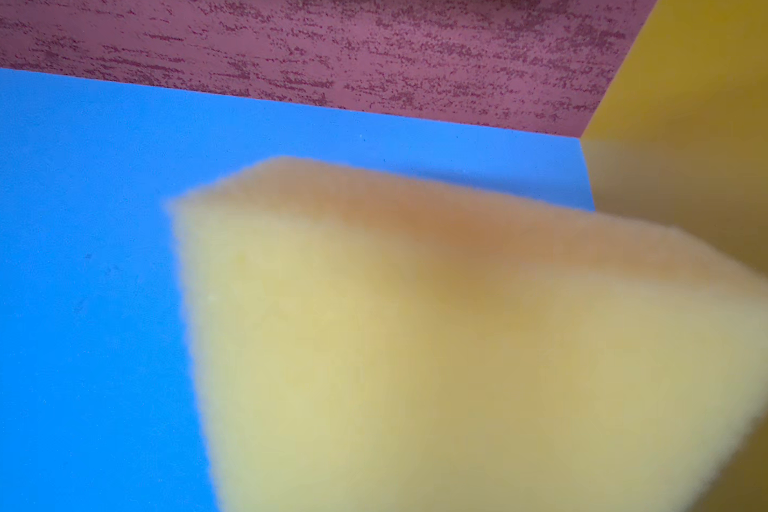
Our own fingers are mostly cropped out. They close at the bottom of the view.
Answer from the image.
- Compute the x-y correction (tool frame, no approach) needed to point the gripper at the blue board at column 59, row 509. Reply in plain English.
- To aim the arm at the blue board at column 59, row 509, jog it 3.9 inches to the left and 0.6 inches down.
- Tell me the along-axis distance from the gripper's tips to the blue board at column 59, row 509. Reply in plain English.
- The forward offset of the blue board at column 59, row 509 from the gripper's fingertips along the gripper's axis is 0.2 inches.
